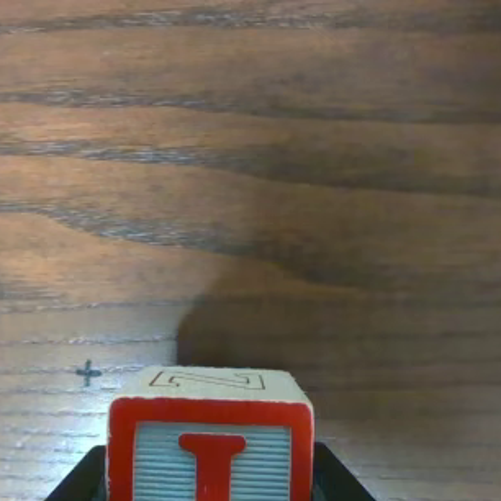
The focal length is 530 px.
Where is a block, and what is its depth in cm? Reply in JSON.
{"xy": [210, 436], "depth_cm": 7.5}
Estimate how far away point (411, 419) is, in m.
0.111
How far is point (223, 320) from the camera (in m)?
0.117
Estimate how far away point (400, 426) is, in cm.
11.2
